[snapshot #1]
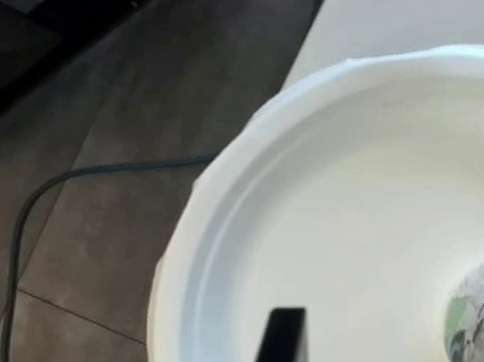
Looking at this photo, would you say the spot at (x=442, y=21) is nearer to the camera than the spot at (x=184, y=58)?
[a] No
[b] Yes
b
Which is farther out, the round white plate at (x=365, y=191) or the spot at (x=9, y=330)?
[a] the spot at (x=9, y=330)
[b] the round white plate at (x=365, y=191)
a
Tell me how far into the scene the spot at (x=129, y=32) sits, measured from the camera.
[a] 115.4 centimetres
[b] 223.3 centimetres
a
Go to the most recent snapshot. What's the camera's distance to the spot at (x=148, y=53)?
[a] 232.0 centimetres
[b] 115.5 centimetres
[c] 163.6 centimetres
b
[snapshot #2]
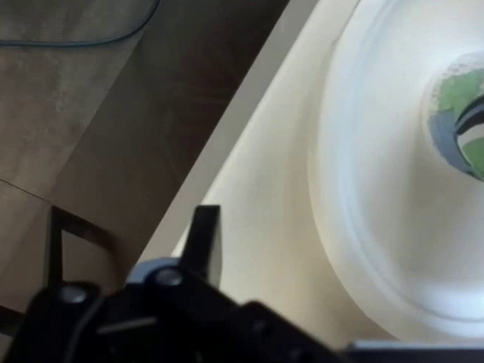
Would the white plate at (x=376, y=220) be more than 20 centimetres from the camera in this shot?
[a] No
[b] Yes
b
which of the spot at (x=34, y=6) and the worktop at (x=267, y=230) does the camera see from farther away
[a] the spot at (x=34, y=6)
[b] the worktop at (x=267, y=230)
a
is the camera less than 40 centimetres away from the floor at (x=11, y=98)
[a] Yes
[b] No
b
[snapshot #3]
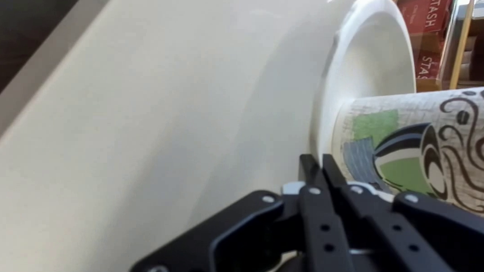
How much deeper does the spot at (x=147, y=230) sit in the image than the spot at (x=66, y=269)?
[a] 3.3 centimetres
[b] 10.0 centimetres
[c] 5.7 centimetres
a
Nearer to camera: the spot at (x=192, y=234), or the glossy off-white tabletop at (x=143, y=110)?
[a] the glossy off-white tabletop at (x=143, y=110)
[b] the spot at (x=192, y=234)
b
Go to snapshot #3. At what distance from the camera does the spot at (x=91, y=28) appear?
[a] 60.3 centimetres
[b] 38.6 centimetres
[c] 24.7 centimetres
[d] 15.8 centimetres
d
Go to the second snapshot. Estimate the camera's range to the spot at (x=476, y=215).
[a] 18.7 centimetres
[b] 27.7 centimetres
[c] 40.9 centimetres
b
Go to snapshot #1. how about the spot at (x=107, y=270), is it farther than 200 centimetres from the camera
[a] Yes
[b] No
b
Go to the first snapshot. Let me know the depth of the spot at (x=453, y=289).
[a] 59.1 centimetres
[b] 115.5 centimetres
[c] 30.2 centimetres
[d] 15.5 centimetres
c
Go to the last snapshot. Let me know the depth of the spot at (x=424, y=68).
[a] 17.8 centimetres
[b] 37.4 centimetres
b
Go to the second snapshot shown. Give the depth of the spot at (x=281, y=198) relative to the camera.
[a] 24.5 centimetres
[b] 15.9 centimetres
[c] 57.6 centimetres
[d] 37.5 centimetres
a
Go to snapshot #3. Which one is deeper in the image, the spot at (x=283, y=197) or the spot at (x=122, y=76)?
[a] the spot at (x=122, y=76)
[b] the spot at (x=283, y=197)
a
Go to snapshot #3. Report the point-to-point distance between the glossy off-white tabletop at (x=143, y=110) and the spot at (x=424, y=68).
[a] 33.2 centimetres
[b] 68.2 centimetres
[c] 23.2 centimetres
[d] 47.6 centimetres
a
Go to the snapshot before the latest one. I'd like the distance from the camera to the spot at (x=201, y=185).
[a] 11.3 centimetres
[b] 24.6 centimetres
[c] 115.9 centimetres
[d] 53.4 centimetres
b
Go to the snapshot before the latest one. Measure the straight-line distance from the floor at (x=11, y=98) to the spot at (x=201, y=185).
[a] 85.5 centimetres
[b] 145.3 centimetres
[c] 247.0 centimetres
a
